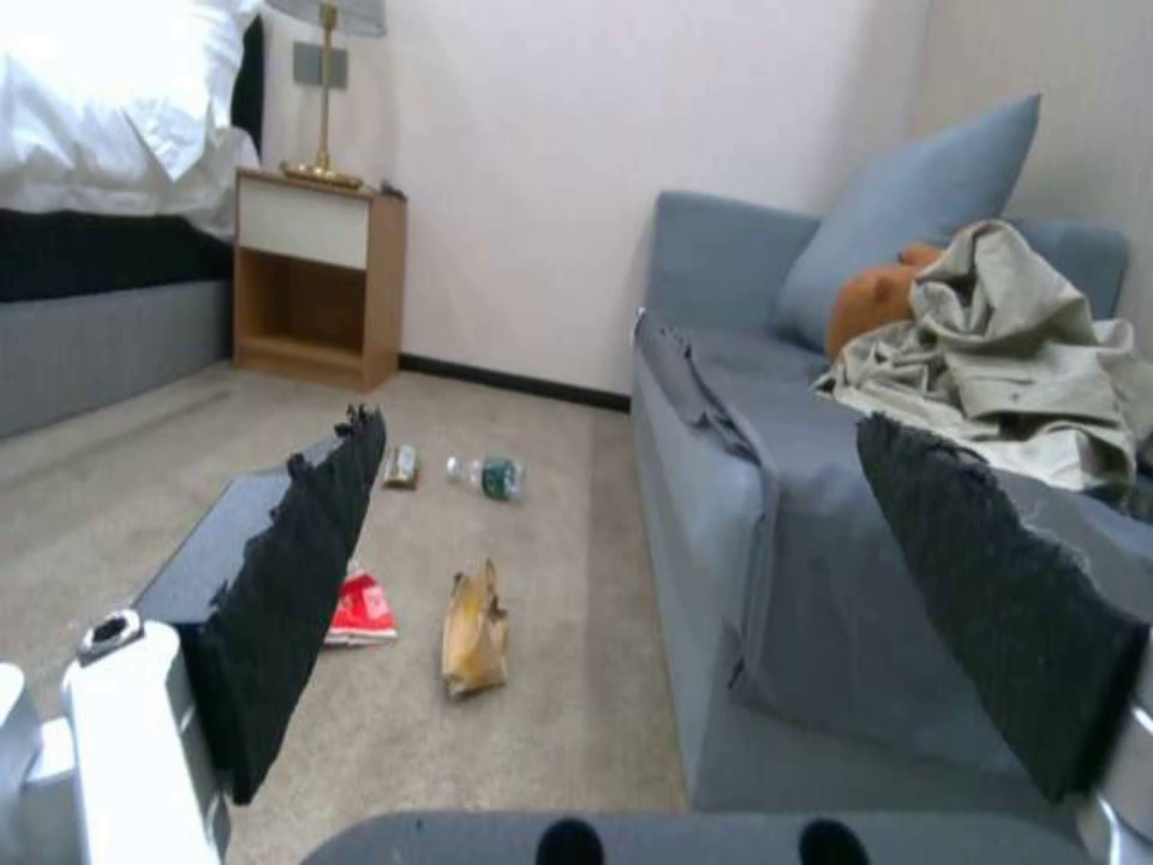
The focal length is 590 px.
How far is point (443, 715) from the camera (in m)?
0.71
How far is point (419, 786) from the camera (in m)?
0.61
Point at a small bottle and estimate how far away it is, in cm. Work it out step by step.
Position in the image: (494, 476)
Endpoints: (447, 472), (522, 481)
Size in pixels = √((522 − 447)² + (481 − 472)²) = 76 px
True size ≈ 17.2 cm
Depth = focal length × true size / size in pixels = 590 × 17.2 / 76 = 133.5 cm
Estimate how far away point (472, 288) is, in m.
2.03
